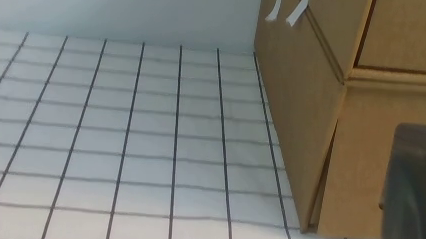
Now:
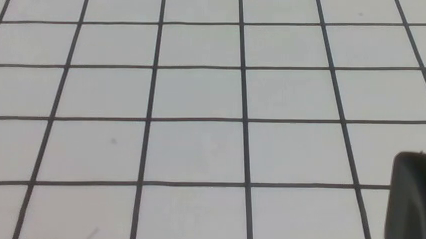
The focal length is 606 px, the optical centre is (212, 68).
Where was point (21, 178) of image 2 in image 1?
out of view
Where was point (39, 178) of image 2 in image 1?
out of view
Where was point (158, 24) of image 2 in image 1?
out of view
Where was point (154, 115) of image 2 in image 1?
out of view
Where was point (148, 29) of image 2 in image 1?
out of view
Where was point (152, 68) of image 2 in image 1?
out of view
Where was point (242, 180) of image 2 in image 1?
out of view
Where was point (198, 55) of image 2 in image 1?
out of view
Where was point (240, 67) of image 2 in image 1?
out of view
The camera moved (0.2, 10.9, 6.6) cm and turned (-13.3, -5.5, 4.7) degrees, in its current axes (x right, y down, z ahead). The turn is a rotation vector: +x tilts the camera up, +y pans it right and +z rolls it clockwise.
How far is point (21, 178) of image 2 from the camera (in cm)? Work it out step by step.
Same point in image 1: out of view, so can't triangulate
Estimated depth ≈ 27.2 cm
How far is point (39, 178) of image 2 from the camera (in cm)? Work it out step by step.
Same point in image 1: out of view, so can't triangulate
Estimated depth ≈ 27.2 cm
